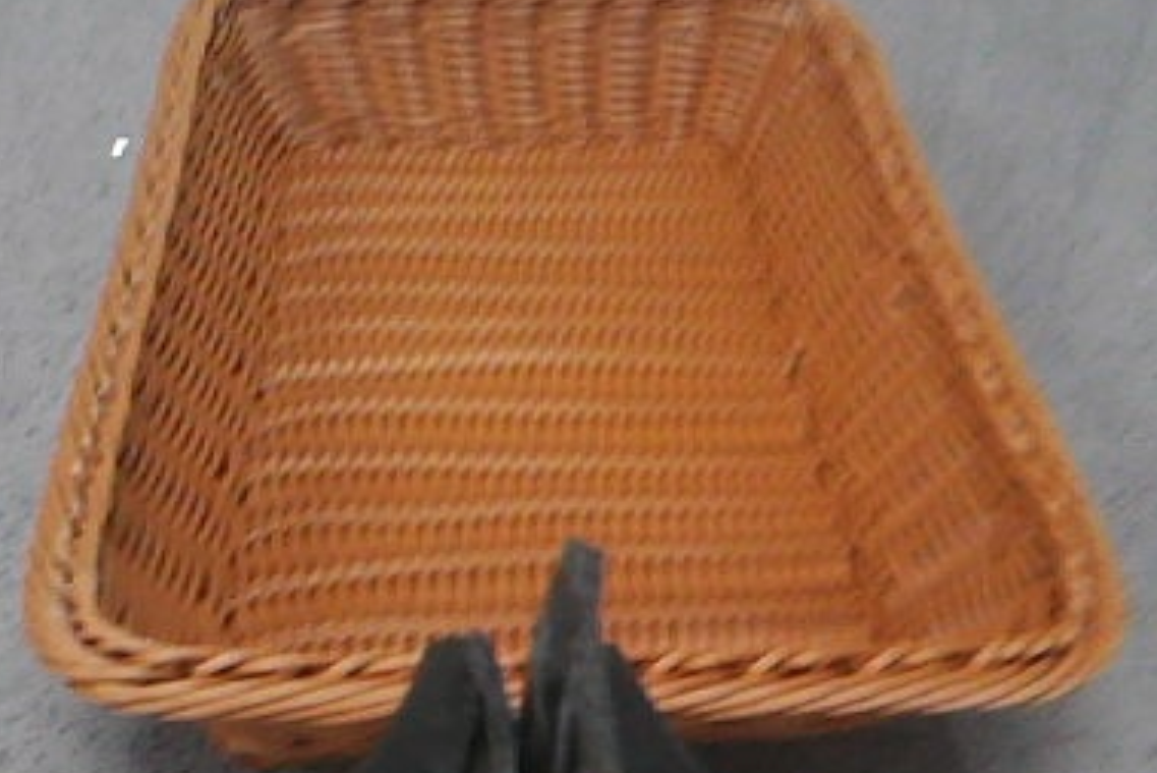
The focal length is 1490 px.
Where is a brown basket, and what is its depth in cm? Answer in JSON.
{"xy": [508, 261], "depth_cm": 51.8}
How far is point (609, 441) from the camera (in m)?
0.450
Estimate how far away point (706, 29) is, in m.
0.566
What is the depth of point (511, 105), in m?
0.573
